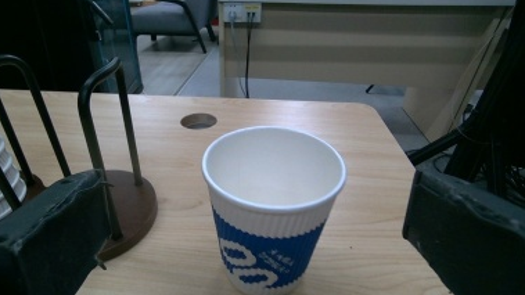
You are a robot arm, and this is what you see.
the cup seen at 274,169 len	10 cm
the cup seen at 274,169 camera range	21 cm
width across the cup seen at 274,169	7 cm
